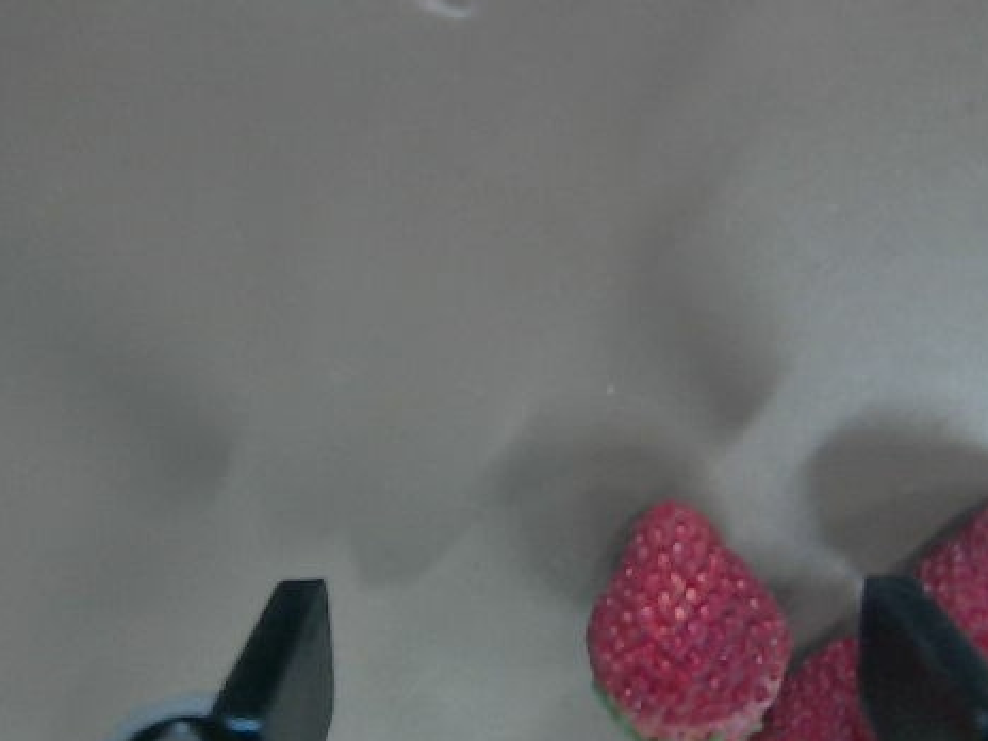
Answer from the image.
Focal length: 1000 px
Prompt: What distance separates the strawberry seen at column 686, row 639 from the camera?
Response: 14.8 centimeters

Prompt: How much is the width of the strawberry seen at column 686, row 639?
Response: 3.0 centimeters

